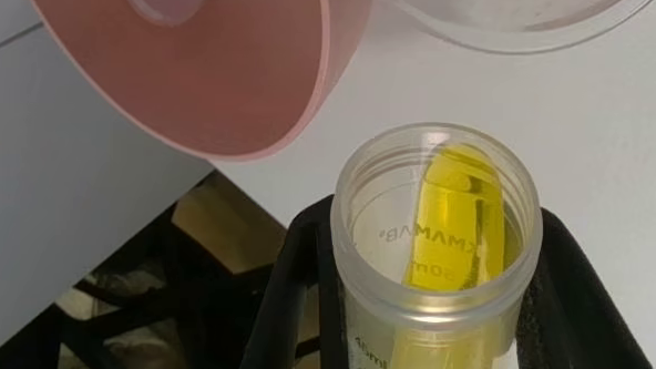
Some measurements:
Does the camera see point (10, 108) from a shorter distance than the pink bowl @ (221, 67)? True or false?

false

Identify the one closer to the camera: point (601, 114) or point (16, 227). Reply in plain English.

Point (601, 114) is closer to the camera.

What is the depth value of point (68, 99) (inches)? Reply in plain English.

Looks like 21.3 inches.

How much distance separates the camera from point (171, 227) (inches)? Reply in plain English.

Roughly 45.7 inches from the viewpoint.

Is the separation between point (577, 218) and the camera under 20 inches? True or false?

true

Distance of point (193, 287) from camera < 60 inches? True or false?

true

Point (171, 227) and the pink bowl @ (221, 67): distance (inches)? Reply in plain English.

That's roughly 35.0 inches.

